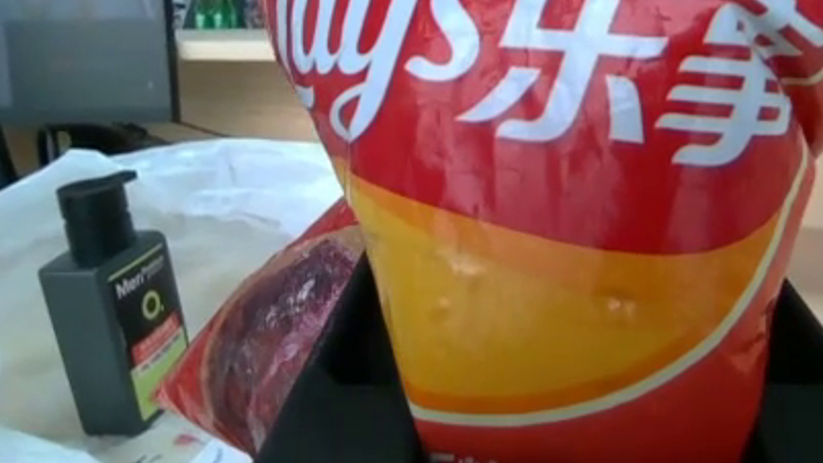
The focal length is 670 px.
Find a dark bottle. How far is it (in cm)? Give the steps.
Pixel: (109, 279)
Endpoints: (83, 180), (145, 429)
Apparent size = √((145 − 83)² + (429 − 180)²) = 257 px
Actual size ≈ 13.6 cm
Depth = focal length × actual size / apparent size = 670 × 13.6 / 257 = 35.5 cm
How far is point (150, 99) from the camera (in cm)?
65.9
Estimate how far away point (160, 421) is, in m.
0.366
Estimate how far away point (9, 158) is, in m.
0.741
